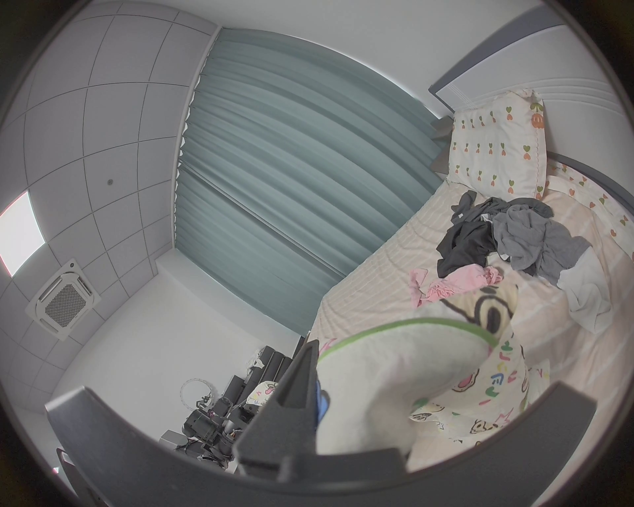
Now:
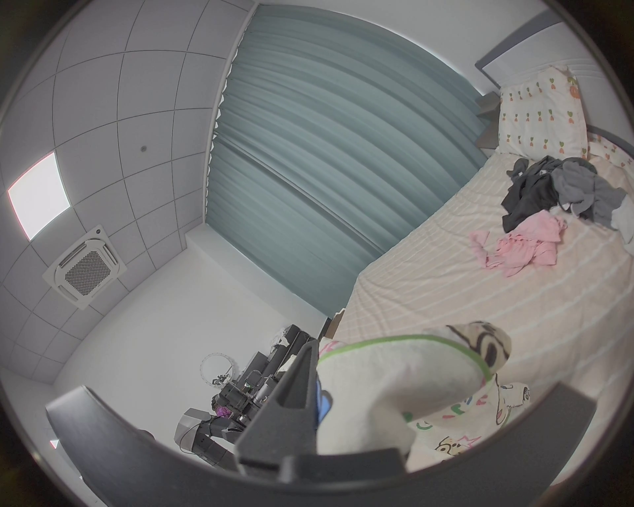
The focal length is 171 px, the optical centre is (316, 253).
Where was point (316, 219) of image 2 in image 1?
[279, 246]
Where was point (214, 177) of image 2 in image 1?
[181, 204]
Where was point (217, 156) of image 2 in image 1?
[182, 184]
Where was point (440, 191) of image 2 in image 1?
[394, 217]
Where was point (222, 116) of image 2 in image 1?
[186, 144]
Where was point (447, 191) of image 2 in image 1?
[402, 216]
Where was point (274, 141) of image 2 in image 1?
[235, 172]
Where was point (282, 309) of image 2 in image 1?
[255, 331]
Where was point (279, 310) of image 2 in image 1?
[252, 333]
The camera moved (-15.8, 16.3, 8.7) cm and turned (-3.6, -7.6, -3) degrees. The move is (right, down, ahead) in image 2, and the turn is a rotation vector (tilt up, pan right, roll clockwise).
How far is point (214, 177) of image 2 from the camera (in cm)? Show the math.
Match in image 1: (181, 204)
Lens distortion: too large to triangulate
Estimated depth ~ 213.9 cm
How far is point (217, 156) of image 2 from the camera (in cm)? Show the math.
Match in image 1: (182, 184)
Lens distortion: too large to triangulate
Estimated depth ~ 190.8 cm
